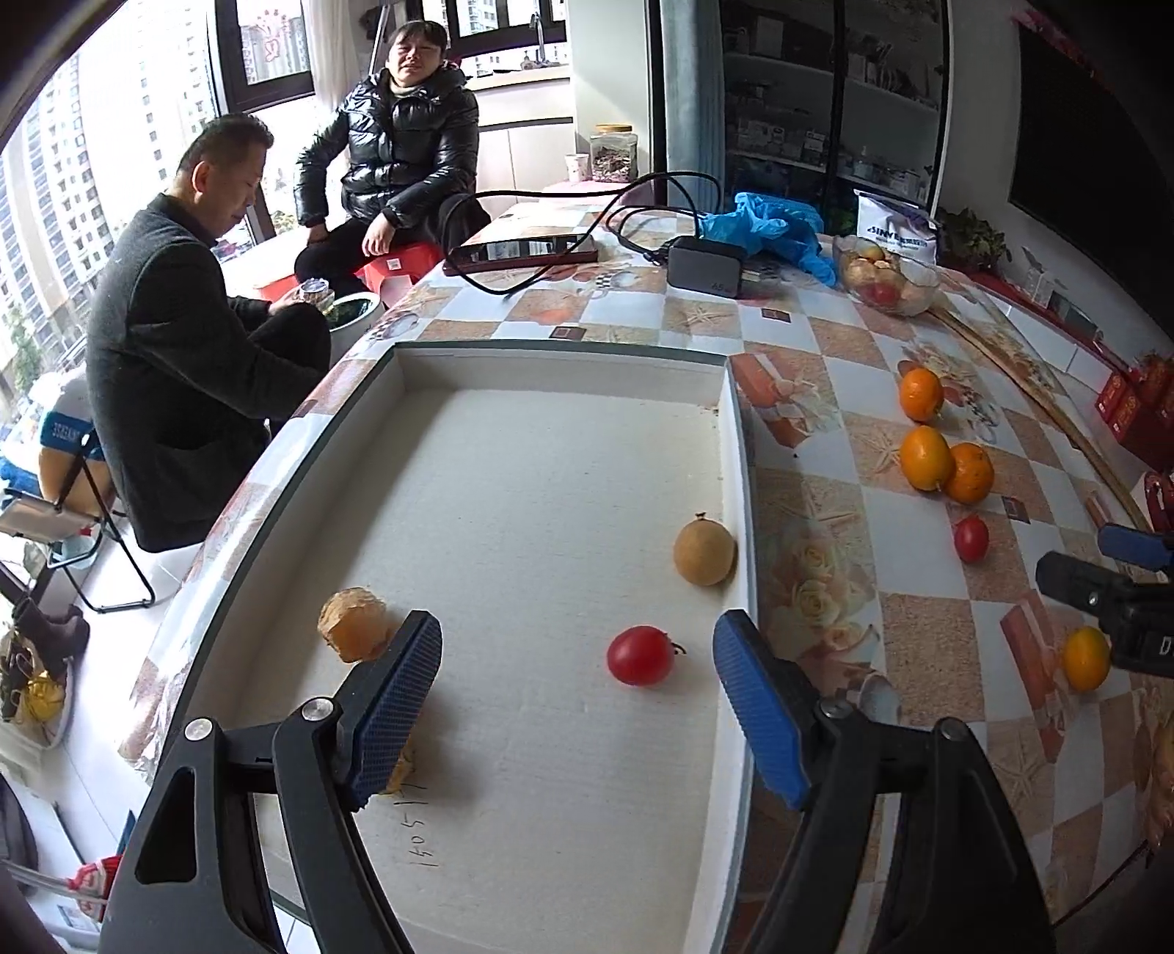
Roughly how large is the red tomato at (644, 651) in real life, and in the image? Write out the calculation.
True size ≈ 2.3 cm
Endpoints: (620, 682), (662, 630)
Size in the image = sqrt((662 - 620)^2 + (682 - 630)^2) = 67 px
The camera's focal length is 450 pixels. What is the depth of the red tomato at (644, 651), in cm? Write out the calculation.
Depth = focal length * true size / size in the image = 450 * 2.3 / 67 = 15.4 cm
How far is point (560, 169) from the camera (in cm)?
133.1
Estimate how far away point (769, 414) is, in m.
0.249
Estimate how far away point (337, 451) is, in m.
0.221
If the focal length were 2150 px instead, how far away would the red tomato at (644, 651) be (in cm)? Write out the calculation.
Depth = focal length * true size / size in the image = 2150 * 2.3 / 67 = 73.8 cm
